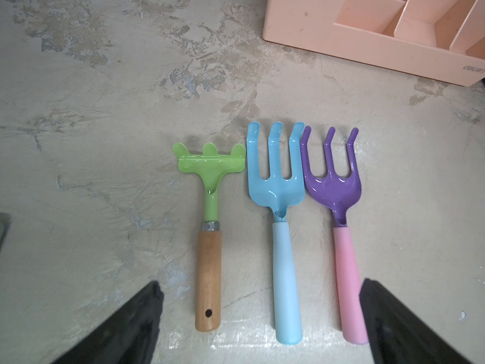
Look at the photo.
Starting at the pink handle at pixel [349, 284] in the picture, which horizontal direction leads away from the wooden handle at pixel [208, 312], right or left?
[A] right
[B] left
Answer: [A]
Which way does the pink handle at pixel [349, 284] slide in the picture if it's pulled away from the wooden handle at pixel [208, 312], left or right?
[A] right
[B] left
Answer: [A]
